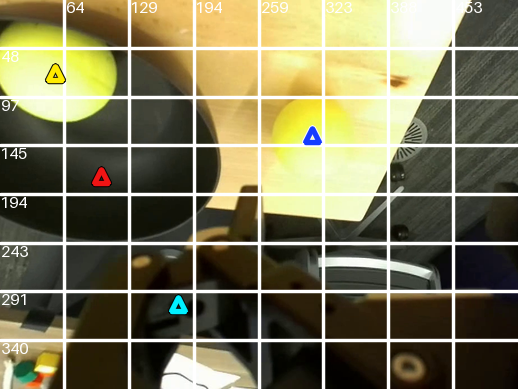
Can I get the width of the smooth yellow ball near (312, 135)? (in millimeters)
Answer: 61mm
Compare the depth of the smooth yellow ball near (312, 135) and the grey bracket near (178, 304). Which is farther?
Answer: the smooth yellow ball
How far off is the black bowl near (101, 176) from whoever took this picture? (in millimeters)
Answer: 322mm
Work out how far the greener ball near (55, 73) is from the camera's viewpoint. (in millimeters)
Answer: 233mm
